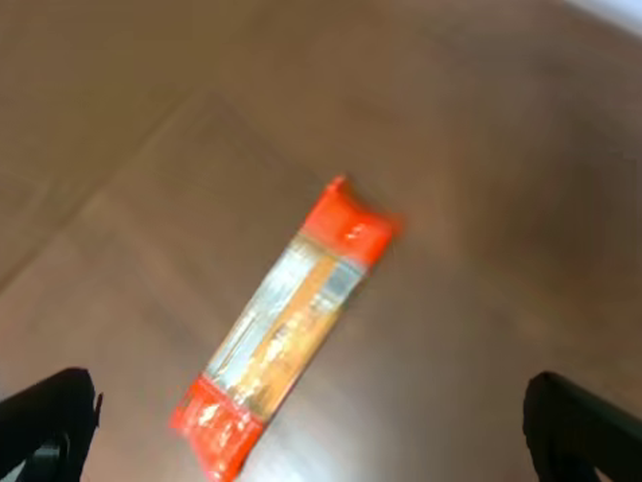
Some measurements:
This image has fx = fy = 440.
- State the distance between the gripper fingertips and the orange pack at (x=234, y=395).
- Around 36.5 cm, I'd say.
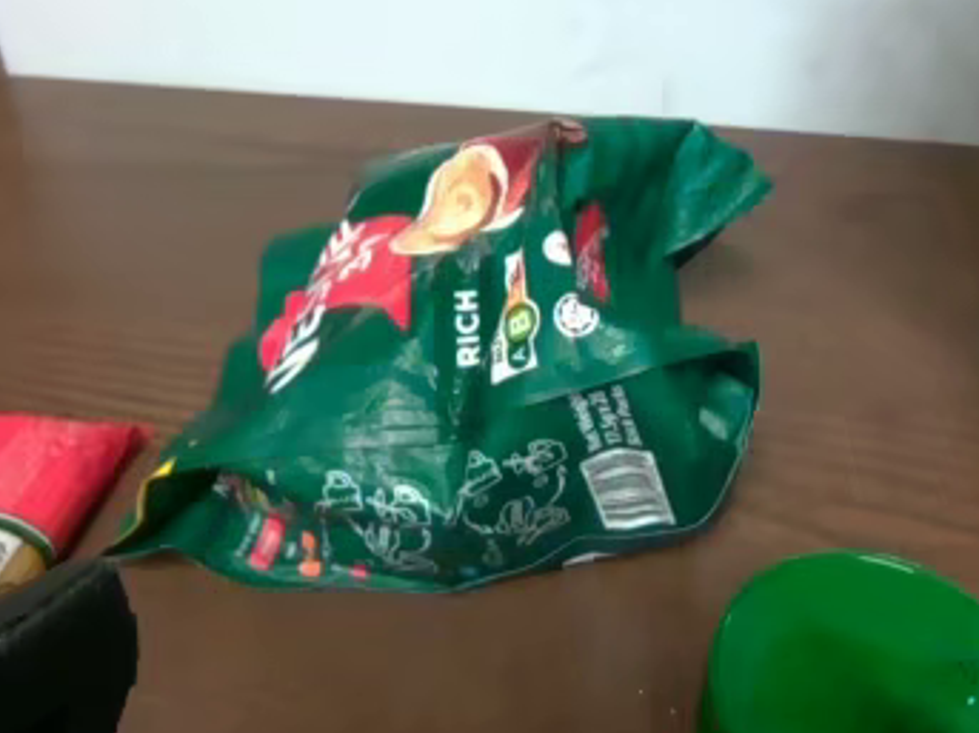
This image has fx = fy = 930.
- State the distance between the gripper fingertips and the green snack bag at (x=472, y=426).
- Around 18.0 cm, I'd say.
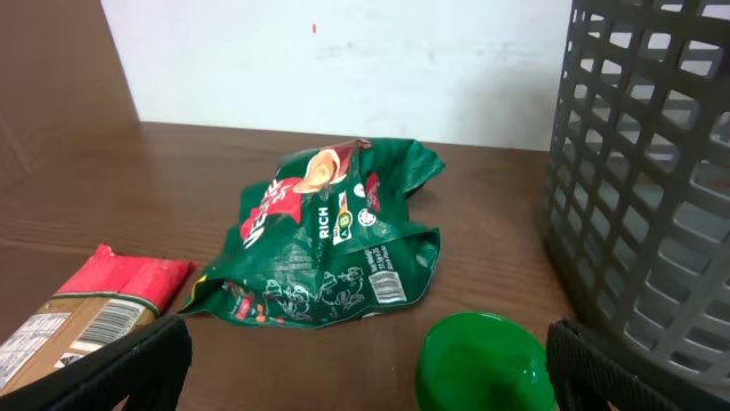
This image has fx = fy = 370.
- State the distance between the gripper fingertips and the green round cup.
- Around 11.3 cm, I'd say.
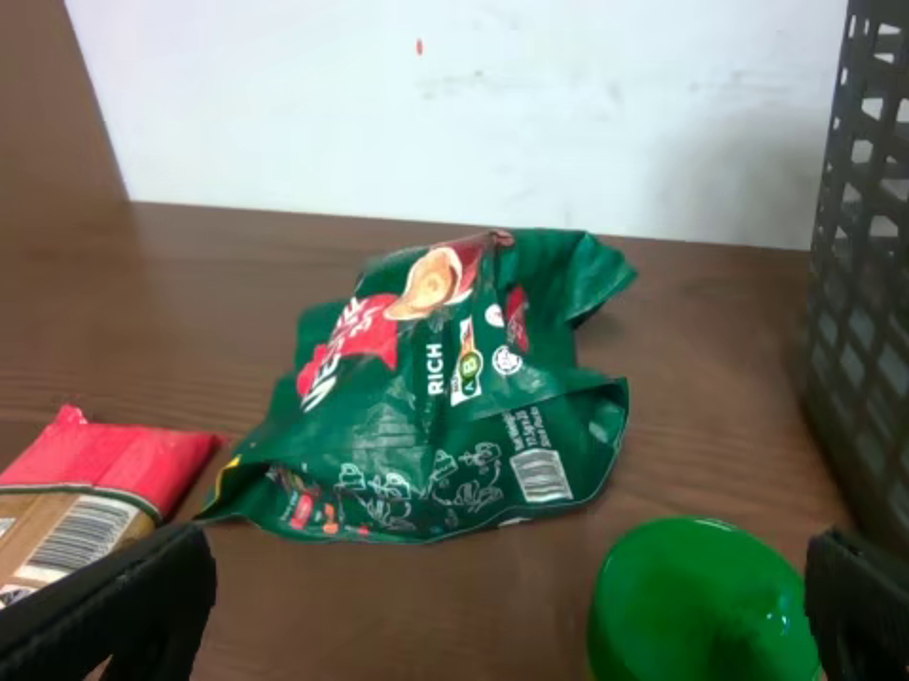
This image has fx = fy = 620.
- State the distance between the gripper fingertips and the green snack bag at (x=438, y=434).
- Around 18.0 cm, I'd say.
